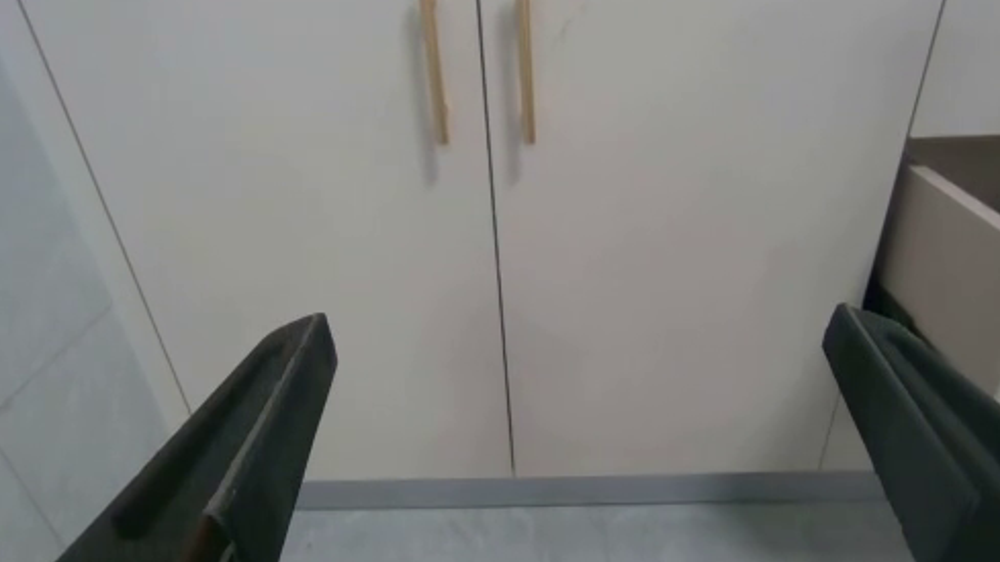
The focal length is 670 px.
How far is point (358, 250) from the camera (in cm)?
69.7
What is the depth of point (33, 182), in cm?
61.8
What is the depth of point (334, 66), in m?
0.59
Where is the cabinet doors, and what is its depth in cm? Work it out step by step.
Location: (475, 170)
Opposite edges: (121, 242), (490, 214)
Size in pixels = sqrt((490 - 121)^2 + (242 - 214)^2) = 370 px
Real size ≈ 38.5 cm
Distance from the camera = focal length * real size / size in pixels = 670 * 38.5 / 370 = 69.7 cm
